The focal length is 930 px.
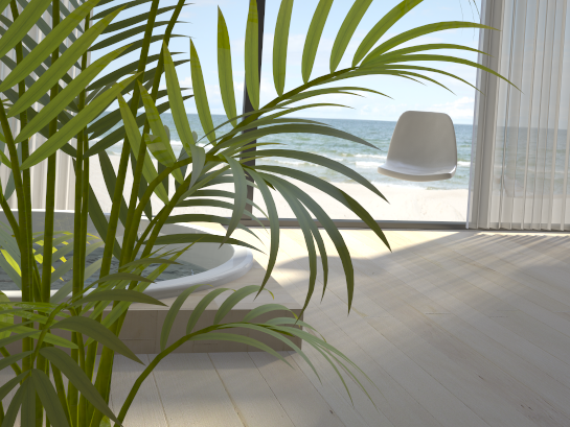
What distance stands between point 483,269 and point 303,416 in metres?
2.08

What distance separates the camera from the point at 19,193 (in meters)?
1.04

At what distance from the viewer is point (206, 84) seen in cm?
1503

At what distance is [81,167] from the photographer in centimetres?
120

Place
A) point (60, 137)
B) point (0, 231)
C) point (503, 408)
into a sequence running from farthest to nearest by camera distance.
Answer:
point (503, 408), point (0, 231), point (60, 137)

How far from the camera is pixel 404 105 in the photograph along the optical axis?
602 inches

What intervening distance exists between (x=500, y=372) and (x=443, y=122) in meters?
2.27

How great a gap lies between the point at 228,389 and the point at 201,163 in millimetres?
1691

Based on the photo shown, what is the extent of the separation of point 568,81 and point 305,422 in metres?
3.53

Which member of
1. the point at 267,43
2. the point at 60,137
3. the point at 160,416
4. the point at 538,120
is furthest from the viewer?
the point at 267,43

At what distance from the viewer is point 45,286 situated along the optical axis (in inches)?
44.7

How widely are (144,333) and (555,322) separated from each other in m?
1.49

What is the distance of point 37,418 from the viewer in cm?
114

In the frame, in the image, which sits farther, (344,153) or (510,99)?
(344,153)

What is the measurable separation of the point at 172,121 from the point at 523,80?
1043cm

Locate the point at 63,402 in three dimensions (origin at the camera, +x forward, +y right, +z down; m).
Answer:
(1.14, -0.26, 0.22)

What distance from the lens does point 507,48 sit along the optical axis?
16.5ft

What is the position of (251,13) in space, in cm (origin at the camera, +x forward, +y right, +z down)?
(101, -4, -22)

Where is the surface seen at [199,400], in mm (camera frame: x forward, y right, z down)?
(2358, -209, 454)

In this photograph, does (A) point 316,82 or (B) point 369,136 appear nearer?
(A) point 316,82

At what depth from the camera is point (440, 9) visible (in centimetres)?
1505

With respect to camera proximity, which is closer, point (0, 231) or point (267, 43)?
point (0, 231)

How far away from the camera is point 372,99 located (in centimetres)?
1529
